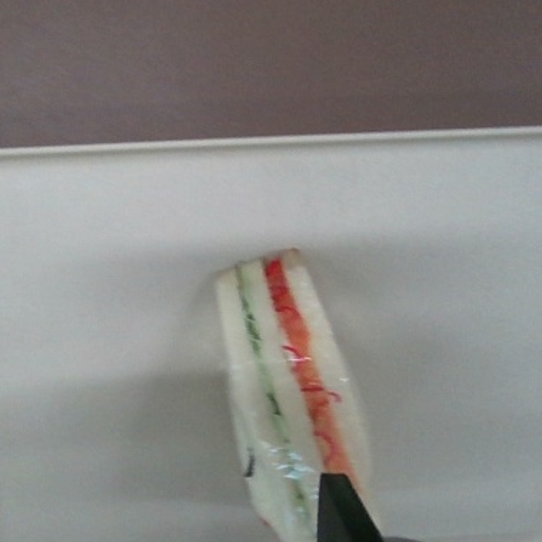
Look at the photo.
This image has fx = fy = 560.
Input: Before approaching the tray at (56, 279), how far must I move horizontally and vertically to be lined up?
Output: To face the tray at (56, 279) head-on, the hand should translate 6.6 cm to the left and 4.1 cm up.
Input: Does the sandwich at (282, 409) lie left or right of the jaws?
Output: From the hand's current position, the sandwich at (282, 409) is to the right.
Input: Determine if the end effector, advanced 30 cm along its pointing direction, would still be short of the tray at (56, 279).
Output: No
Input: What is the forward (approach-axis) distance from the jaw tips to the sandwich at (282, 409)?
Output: For the fingertips to be even with the sandwich at (282, 409), the arm must advance 7.8 cm.
